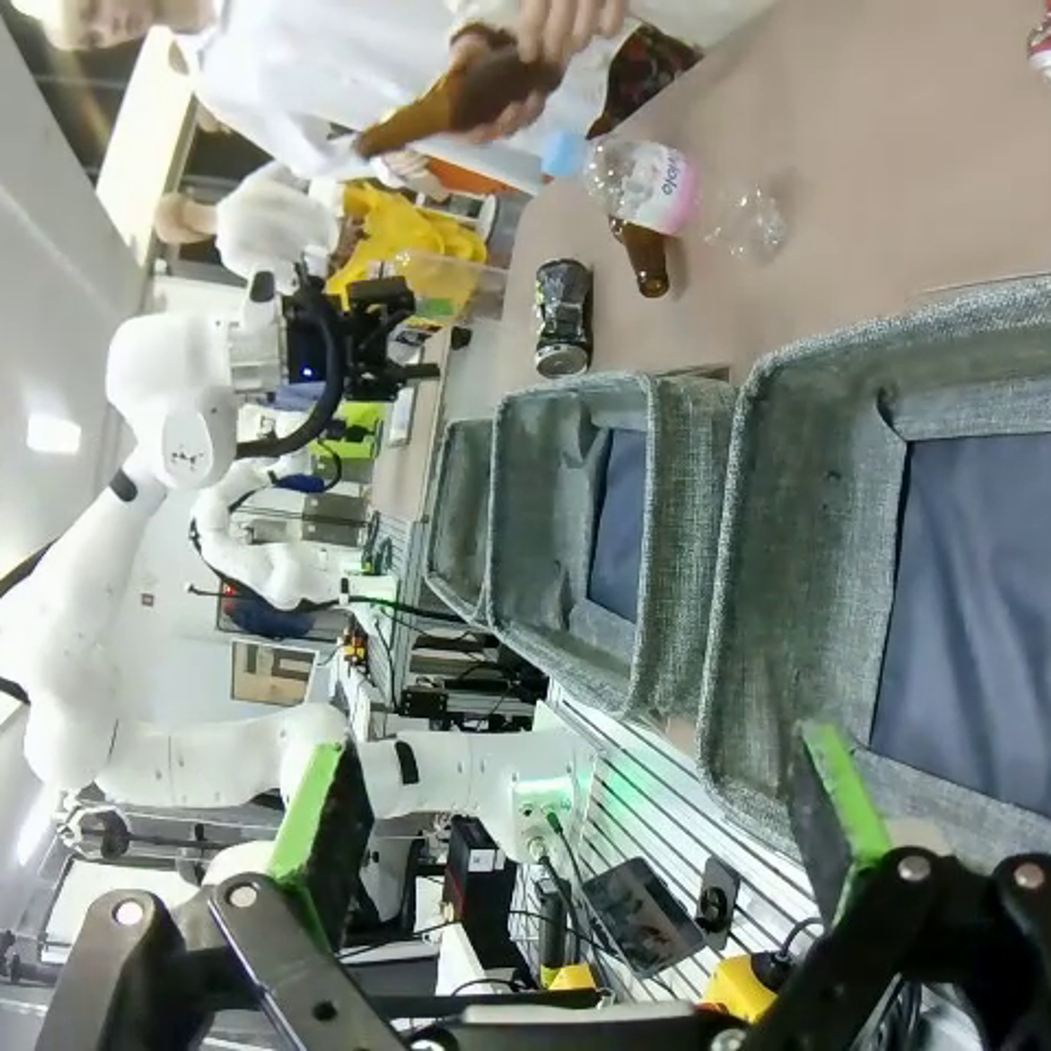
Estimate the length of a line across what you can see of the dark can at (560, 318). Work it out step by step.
Real size ≈ 6.0 cm
Edges: (535, 318), (590, 318)
Size in pixels = 590 - 535 = 55 px
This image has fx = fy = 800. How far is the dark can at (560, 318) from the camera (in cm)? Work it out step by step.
Depth = focal length · real size / size in pixels = 800 · 6.0 / 55 = 87.3 cm
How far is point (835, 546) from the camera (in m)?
0.410
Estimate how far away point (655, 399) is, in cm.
45.6
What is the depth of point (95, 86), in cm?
306.0
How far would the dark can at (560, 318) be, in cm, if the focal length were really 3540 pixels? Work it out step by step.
Depth = focal length · real size / size in pixels = 3540 · 6.0 / 55 = 386.2 cm
